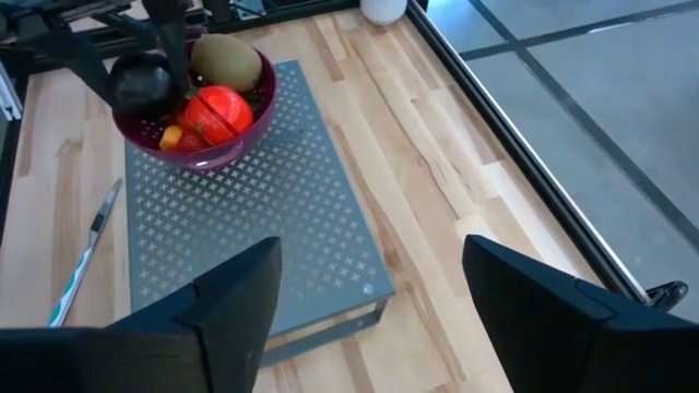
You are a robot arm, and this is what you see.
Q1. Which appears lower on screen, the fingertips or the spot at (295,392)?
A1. The spot at (295,392) is lower in the picture.

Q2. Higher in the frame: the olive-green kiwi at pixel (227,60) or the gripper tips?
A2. In the frame, the olive-green kiwi at pixel (227,60) appears higher than the gripper tips.

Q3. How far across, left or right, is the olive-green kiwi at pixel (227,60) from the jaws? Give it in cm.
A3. Maybe 12.6 cm left.

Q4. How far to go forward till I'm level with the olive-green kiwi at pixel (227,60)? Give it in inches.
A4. Roughly 10.5 in ahead of the tips.

